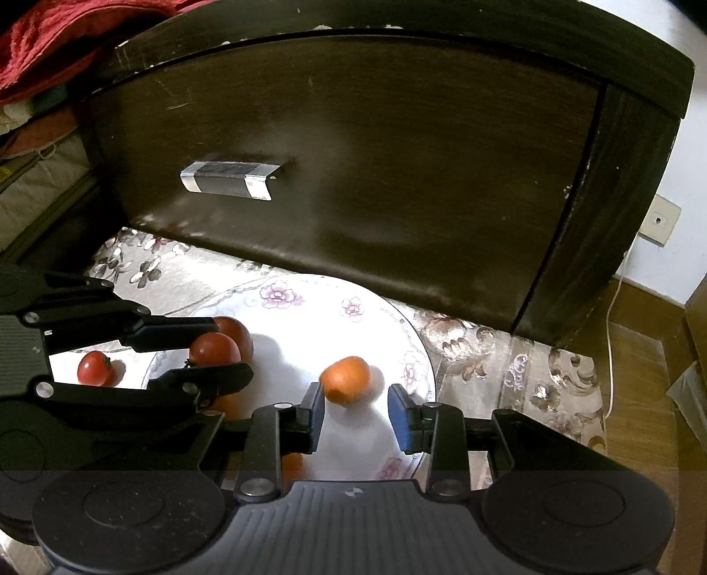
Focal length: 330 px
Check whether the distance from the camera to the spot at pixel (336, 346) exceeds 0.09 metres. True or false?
true
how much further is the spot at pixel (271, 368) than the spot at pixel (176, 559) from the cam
0.180 metres
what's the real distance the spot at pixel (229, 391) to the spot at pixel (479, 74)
0.193 metres
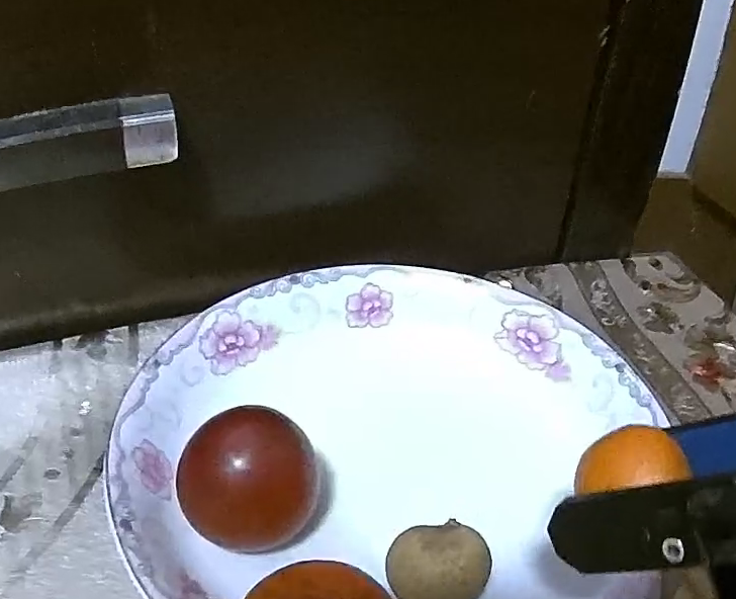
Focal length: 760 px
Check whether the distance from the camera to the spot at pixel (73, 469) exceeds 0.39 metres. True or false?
false
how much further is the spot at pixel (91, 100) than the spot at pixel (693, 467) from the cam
0.075 metres
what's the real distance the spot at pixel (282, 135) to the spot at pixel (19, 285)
0.115 metres
